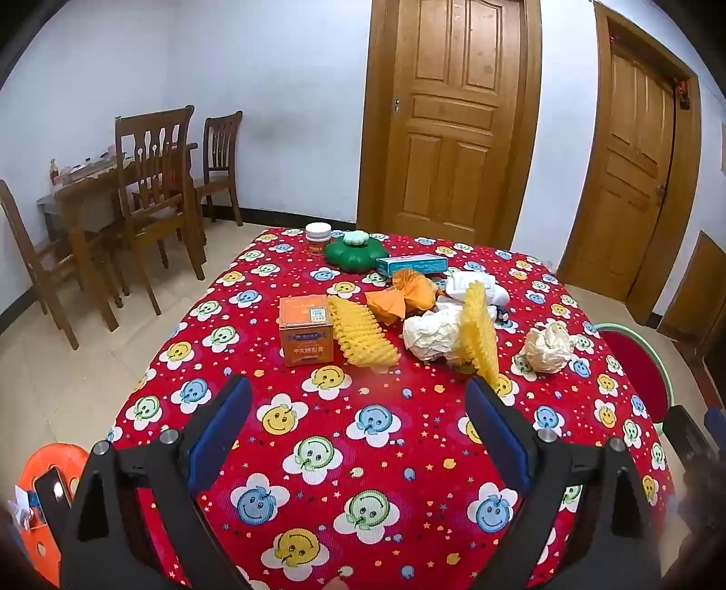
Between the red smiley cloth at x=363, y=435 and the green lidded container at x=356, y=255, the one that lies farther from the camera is the green lidded container.
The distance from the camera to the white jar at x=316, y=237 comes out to 0.418 meters.
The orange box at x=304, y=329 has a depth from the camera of 0.222 meters.
